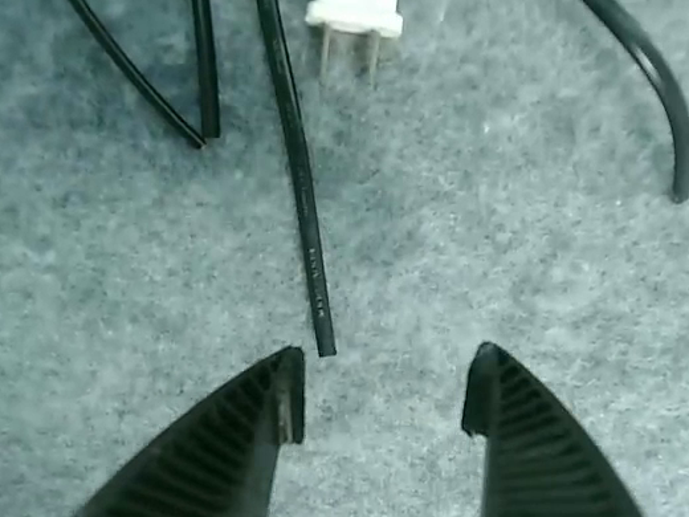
Guess how far the surface at 635,47 is from the lens.
13.2cm.

What's the distance to the surface at 29,298 from the camera position?
17.2cm.

the depth at the surface at 155,369?
17.7cm.

the depth at the surface at 353,69?
15.9cm.

What's the depth of the surface at 239,96 in this frame?
16.0cm.

Kindly provide the distance between the surface at 223,373 and the surface at 635,47.
13.7cm.

How far back from the lens is the surface at 223,373?
17.8cm.

